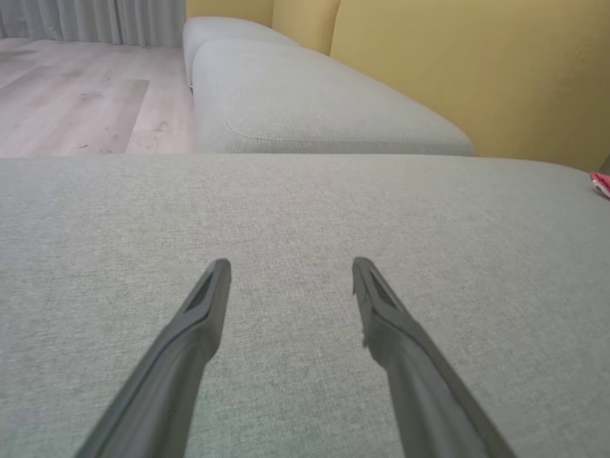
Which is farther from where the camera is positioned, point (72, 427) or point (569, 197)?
point (569, 197)

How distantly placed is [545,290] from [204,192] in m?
0.269

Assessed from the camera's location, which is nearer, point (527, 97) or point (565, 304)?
point (565, 304)

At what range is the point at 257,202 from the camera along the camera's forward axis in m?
0.256

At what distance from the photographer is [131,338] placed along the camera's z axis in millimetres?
144

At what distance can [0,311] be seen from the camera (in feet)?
0.471

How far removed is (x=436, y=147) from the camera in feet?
2.084

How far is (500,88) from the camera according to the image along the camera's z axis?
0.682m

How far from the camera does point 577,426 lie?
5.86 inches

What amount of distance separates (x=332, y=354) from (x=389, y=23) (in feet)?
3.892

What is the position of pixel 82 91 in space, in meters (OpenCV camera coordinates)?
(-1.210, -0.752, 1.627)

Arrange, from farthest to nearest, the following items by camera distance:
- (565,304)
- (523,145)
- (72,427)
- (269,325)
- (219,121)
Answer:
(523,145) → (219,121) → (565,304) → (269,325) → (72,427)

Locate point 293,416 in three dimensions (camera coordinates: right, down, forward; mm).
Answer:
(-5, 81, 130)

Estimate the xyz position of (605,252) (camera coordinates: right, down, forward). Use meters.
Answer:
(0.273, 0.021, 0.281)

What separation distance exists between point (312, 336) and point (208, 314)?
9.3 cm

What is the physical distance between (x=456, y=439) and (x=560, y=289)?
236 millimetres

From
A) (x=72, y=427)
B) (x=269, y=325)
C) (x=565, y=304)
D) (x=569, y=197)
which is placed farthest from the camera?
(x=569, y=197)

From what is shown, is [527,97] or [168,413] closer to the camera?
[168,413]

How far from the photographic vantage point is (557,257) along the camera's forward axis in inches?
10.10

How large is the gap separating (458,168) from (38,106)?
1.805 meters

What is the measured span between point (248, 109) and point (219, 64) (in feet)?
1.370

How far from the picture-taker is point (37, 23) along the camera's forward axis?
2.614 m

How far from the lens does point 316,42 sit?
5.135 feet
